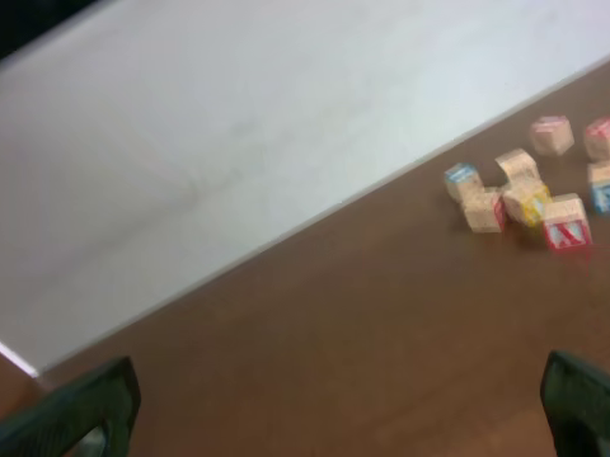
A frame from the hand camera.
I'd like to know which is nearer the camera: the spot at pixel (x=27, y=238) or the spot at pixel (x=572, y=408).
spot at pixel (x=572, y=408)
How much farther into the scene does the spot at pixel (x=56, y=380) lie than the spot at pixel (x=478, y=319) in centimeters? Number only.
33.3
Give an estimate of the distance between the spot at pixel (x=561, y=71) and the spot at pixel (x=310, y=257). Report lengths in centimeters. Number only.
46.3
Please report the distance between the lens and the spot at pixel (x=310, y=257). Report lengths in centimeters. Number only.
55.2
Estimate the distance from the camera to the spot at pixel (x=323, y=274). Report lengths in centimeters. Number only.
50.0
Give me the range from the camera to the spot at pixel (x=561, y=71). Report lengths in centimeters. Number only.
57.9
